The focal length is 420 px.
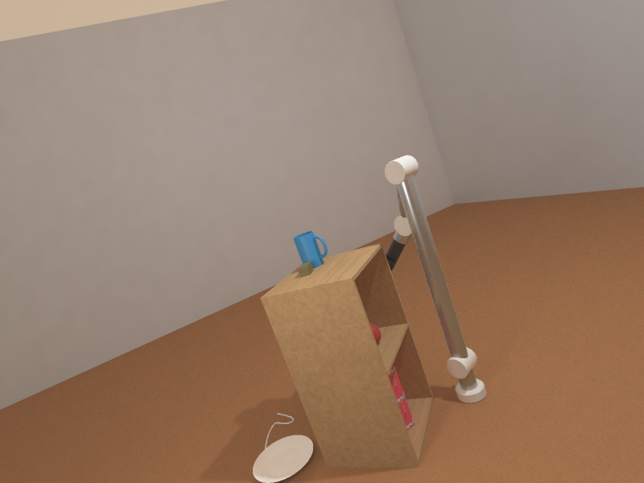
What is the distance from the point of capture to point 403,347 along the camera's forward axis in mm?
1401

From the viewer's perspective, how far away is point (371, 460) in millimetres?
1210

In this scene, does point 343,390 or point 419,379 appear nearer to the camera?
point 343,390

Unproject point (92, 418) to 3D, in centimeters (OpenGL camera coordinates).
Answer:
(-126.6, -97.6, -231.2)

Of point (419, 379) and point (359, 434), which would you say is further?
point (419, 379)

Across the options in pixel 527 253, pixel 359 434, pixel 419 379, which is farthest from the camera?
pixel 527 253

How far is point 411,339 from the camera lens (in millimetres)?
1381

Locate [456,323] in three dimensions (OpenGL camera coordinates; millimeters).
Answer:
(418, -255, -1306)

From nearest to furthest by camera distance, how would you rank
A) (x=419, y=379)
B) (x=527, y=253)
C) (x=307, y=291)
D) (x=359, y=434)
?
(x=307, y=291) → (x=359, y=434) → (x=419, y=379) → (x=527, y=253)

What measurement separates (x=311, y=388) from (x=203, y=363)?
1524 mm

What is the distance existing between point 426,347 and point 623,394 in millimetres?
739

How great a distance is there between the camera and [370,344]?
1.098m

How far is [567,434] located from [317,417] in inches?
26.35

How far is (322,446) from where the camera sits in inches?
49.80

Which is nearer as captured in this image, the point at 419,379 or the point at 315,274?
the point at 315,274

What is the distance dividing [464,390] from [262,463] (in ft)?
2.325

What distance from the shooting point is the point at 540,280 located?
6.621ft

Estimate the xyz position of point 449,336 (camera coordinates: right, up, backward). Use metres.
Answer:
(0.401, -0.297, -1.313)

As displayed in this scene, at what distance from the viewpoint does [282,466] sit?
4.436ft

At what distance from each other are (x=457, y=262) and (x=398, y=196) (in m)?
1.581

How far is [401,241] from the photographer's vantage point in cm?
138.0

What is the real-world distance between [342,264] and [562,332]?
0.914 m

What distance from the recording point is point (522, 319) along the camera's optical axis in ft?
5.650
